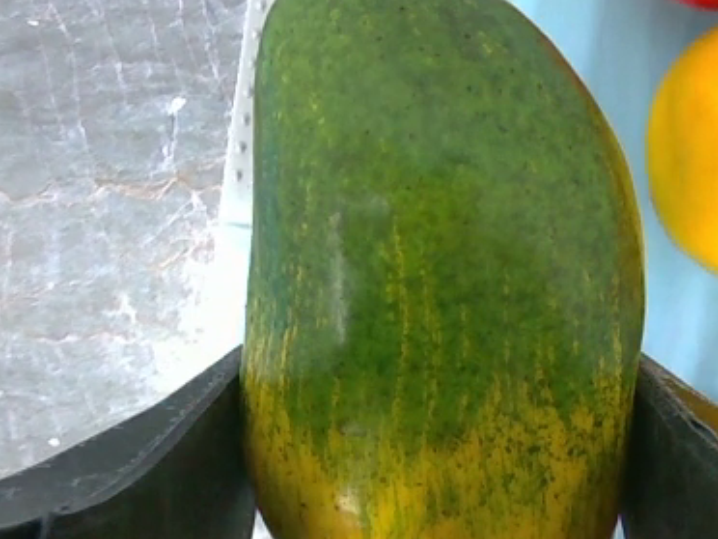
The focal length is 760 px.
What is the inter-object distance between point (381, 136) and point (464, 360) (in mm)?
31

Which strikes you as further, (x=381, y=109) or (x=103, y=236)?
(x=103, y=236)

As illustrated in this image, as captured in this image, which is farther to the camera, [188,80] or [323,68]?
[188,80]

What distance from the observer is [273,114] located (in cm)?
10.9

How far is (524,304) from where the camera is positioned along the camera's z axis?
0.098 metres

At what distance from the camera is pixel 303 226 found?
0.335ft

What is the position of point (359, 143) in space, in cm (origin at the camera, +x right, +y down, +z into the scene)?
(0.0, -1.6, 9.9)

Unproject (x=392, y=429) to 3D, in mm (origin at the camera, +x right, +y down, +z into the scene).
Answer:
(5, 21, 100)

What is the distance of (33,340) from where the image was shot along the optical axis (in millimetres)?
294

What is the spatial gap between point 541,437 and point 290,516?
1.52 inches

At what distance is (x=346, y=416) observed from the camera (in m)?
0.101

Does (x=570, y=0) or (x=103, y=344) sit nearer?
(x=570, y=0)

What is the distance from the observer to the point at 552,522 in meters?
0.104

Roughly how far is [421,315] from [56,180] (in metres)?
0.221

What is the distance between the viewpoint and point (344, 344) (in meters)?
0.100

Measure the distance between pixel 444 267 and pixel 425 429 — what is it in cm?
2.2

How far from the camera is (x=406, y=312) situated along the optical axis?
0.097 metres
